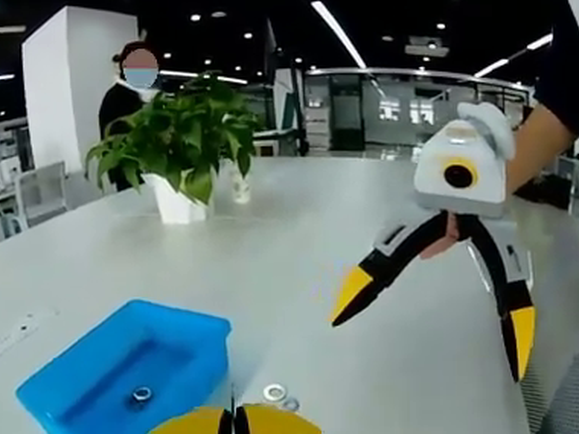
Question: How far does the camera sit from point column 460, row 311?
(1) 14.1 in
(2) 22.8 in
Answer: 1

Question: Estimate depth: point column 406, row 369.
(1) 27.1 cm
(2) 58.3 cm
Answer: 1

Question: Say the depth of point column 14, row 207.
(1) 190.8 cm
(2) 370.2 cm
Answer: 1

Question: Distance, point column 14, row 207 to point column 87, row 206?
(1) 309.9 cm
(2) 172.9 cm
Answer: 2

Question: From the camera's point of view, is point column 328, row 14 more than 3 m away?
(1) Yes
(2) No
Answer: 1

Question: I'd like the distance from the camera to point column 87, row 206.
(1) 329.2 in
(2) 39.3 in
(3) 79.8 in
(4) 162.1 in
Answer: 2

